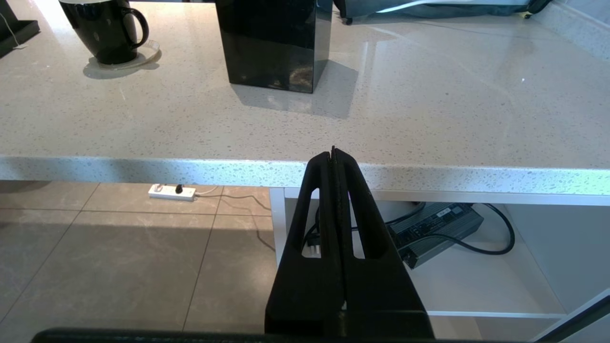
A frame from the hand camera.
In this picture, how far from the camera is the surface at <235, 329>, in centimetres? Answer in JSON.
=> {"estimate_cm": 102.8}
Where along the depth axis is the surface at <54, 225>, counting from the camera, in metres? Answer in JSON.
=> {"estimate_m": 1.272}
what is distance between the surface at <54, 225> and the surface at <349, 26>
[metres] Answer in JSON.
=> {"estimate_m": 1.409}
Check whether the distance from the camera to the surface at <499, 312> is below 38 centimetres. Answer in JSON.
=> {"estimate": false}
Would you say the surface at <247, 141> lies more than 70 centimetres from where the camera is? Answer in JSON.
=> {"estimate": false}
